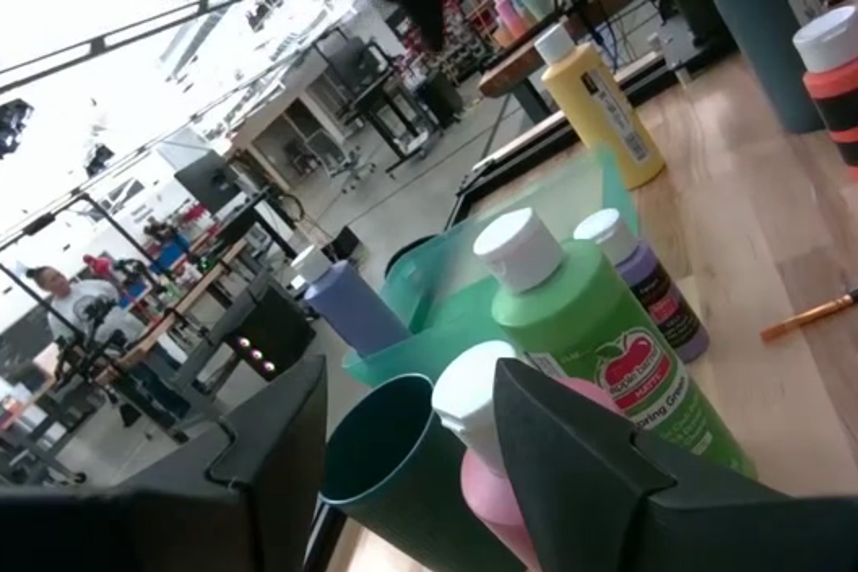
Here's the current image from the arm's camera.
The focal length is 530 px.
- Please estimate how far the green bottle at (569,314) lies ahead of the gripper tips along its pointing axis.
- 0.077 m.
- Please estimate how far the pink bottle at (460,400) lies ahead of the gripper tips along its pointing axis.
- 0.017 m.
- Please estimate how far the dark cup lies ahead of the gripper tips along its pointing axis.
- 0.163 m.
- Please estimate how far the red bottle at (844,57) lies ahead of the gripper tips along its pointing axis.
- 0.212 m.
- Up or down in the image to point at the dark cup?
- Down.
- In the wrist image, what vertical offset does the pink bottle at (460,400) have from the end effector's pointing axis?
- 0.013 m down.
- In which direction and by how much should the end effector translate sideways to align with the green bottle at (569,314)?
- 0.059 m right.
